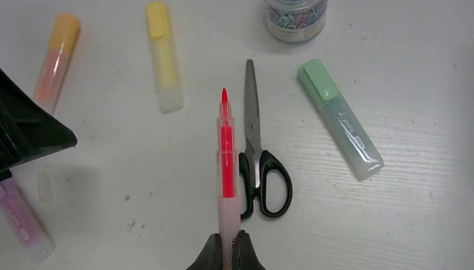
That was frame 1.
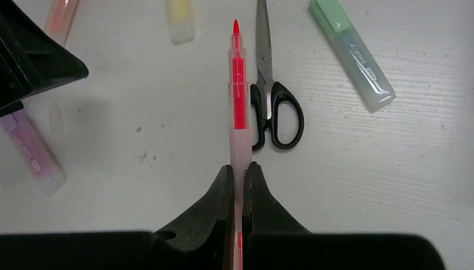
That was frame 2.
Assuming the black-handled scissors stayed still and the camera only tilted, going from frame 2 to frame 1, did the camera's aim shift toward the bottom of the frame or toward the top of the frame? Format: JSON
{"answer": "toward the top of the frame"}
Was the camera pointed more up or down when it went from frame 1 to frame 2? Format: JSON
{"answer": "down"}
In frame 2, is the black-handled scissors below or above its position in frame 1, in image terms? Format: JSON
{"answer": "above"}
